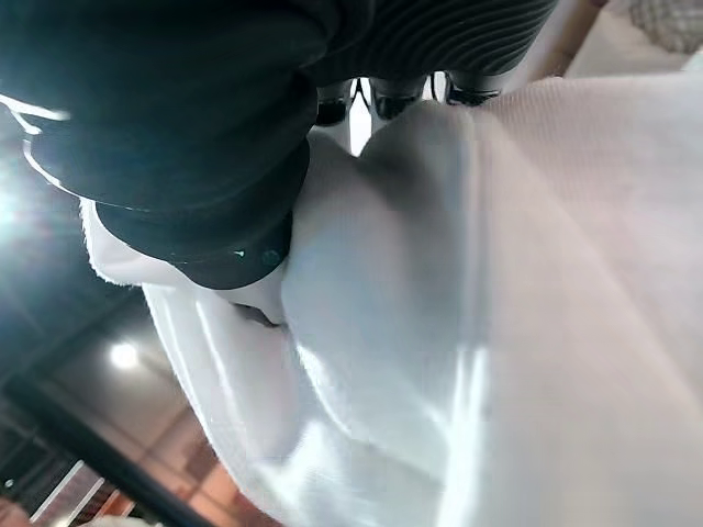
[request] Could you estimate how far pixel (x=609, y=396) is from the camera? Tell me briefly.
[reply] Depth: 6.6 cm.
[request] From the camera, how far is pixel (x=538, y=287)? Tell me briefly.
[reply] Pixel (x=538, y=287) sits about 7.1 cm away.
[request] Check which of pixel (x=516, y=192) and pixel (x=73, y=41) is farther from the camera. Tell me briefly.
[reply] Pixel (x=516, y=192) is more distant.
